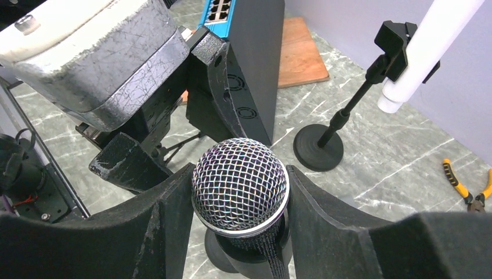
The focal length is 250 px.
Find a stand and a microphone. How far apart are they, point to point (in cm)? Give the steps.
Stand: pixel (318, 143), depth ≈ 53.8 cm
Microphone: pixel (241, 188), depth ≈ 11.7 cm
Offset across the image ≈ 15.0 cm
Depth offset = 53.8 - 11.7 = 42.1 cm
Total distance = √(offset across the image² + depth offset²) = √(15.0² + 42.1²) = 44.7 cm
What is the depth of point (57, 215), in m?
0.460
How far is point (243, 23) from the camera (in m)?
0.332
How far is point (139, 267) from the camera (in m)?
0.071
